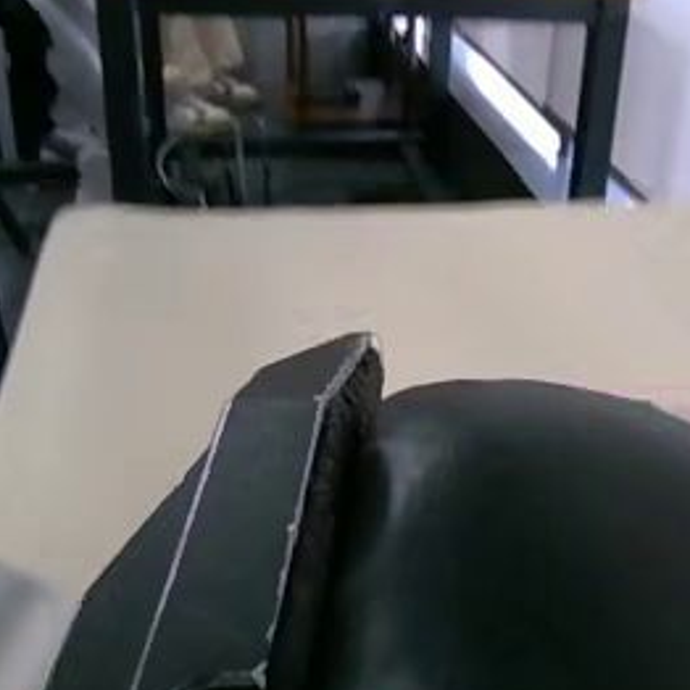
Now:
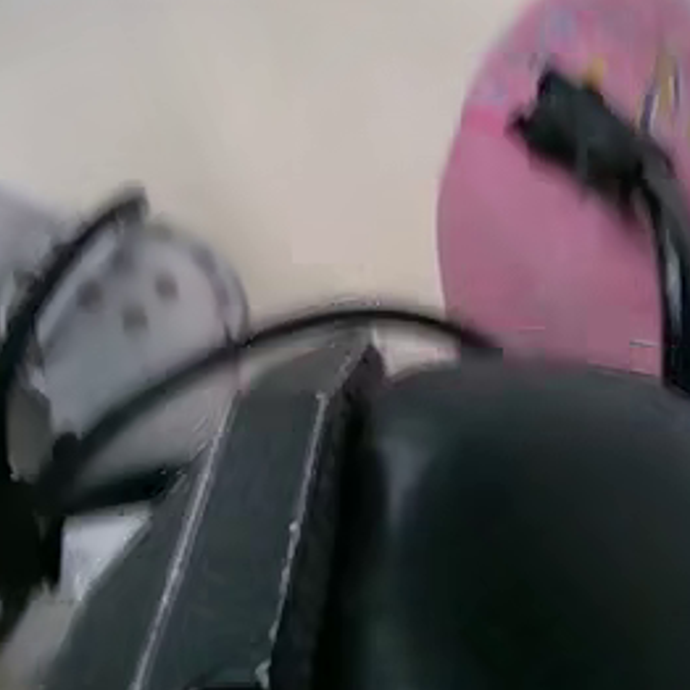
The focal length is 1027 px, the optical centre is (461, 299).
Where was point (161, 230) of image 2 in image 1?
hidden
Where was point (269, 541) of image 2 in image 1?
on the gripper
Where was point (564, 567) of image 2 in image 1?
on the gripper
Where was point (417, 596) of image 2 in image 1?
on the gripper
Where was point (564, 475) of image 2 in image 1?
on the gripper
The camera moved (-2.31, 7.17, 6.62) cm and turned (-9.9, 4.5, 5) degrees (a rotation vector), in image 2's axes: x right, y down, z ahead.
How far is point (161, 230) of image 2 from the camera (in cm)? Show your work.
In image 1: hidden, so can't triangulate
Estimated depth ≈ 25.7 cm
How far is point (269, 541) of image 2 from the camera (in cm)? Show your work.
In image 1: it moves with the camera, so can't triangulate
Estimated depth ≈ 6.5 cm
